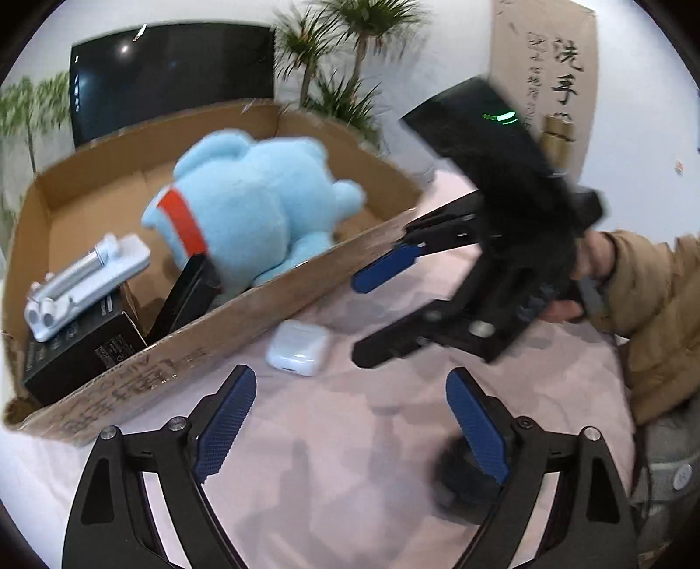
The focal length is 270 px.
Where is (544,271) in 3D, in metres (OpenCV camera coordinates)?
(0.089, -0.010, 0.098)

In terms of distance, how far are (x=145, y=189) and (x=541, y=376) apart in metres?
0.506

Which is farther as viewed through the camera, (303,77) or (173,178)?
(303,77)

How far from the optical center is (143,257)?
0.125 meters

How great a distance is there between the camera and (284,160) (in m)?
0.210

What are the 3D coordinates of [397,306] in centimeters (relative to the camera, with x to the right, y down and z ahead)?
(4.9, 1.3, 26.3)

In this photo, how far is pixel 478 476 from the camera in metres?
0.138

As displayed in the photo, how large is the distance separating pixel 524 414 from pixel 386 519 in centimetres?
14.0

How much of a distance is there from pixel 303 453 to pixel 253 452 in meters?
0.034

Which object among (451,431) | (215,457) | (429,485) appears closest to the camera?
(215,457)

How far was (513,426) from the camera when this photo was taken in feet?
0.212

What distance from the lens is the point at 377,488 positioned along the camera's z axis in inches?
5.35

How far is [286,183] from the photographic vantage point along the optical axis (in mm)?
202

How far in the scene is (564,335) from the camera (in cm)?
24.2

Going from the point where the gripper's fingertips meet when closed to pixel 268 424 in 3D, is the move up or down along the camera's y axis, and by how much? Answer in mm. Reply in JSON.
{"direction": "down", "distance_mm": 55}

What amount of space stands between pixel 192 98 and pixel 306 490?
1355mm

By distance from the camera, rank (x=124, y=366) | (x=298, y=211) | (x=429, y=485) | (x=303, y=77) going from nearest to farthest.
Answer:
1. (x=124, y=366)
2. (x=429, y=485)
3. (x=298, y=211)
4. (x=303, y=77)

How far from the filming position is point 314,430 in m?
0.165

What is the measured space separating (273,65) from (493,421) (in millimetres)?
1663

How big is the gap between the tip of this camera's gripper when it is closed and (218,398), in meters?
0.066

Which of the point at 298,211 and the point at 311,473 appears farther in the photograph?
the point at 298,211

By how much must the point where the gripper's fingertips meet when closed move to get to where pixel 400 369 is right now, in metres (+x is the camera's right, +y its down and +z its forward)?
(0.043, 0.027, 0.077)

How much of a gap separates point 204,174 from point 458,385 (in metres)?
0.211

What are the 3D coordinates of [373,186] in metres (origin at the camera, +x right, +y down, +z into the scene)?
(0.032, -0.131, 0.312)

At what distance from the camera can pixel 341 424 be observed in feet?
0.555

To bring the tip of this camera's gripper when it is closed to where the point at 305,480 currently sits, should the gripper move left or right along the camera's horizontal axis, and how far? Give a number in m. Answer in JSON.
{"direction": "left", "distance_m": 0.026}
